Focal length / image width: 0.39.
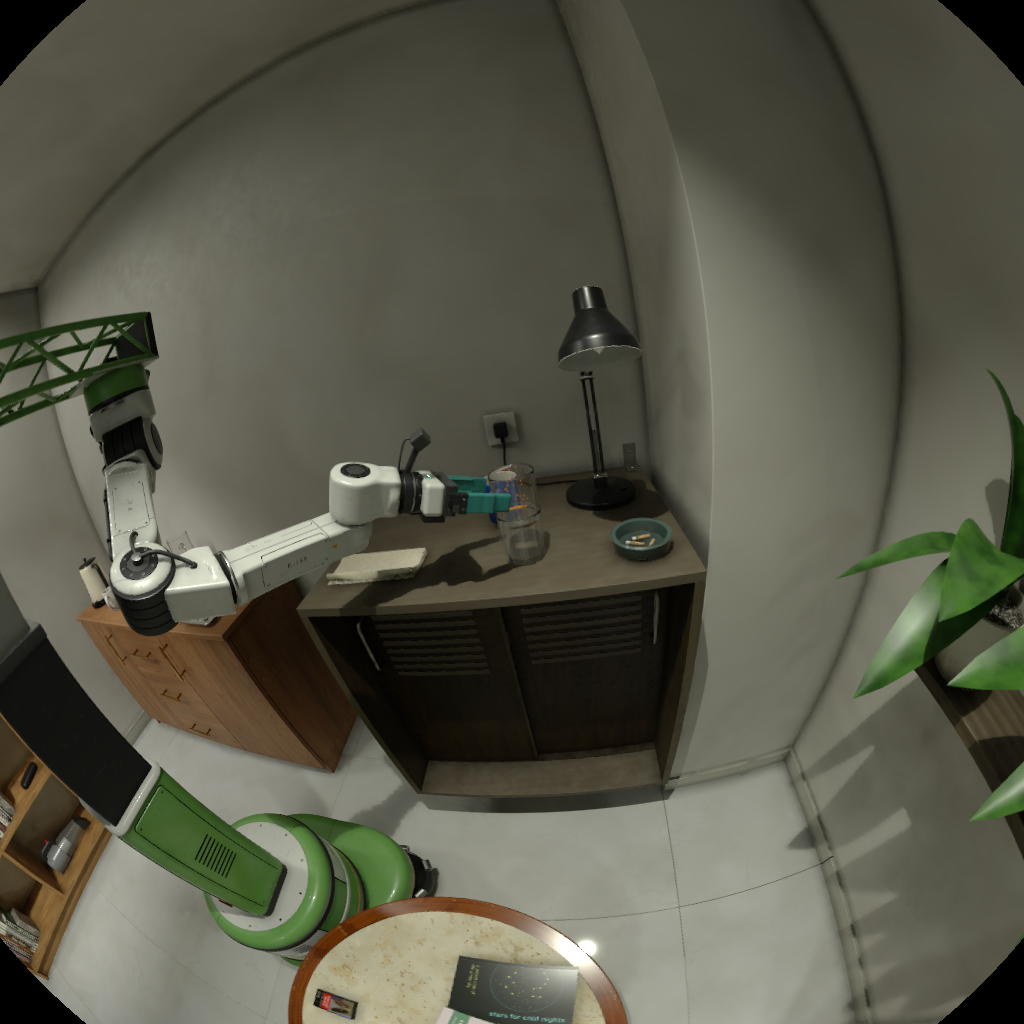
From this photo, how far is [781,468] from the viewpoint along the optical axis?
0.592 m

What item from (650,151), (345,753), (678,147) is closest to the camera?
(678,147)

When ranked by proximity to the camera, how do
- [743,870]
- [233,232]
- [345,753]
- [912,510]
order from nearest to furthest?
[912,510]
[743,870]
[233,232]
[345,753]

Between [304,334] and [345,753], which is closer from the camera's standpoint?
[304,334]

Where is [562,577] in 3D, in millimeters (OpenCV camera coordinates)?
(84, 109, 657)

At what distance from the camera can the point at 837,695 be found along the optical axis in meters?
0.762

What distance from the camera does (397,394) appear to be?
104.1 centimetres

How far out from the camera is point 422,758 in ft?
3.485

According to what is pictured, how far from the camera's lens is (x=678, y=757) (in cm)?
97.6

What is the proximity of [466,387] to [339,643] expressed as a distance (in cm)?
70.7

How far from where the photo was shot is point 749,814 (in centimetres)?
87.1

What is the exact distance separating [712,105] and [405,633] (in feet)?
3.871

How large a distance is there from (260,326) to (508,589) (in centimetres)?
107.0

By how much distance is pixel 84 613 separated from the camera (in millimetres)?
1149

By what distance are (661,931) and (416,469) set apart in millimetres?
1547

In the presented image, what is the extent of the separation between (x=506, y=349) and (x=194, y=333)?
1078 mm

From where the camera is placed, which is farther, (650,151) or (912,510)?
(912,510)

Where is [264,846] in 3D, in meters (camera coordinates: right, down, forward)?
(-0.595, 0.804, 0.592)

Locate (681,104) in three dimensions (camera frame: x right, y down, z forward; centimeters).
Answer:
(26.1, -62.7, 34.6)

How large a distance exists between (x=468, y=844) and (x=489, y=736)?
0.467 metres

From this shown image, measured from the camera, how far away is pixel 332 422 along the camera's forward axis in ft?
3.561

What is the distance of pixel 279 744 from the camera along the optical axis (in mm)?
1203

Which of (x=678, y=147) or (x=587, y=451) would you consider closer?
(x=678, y=147)
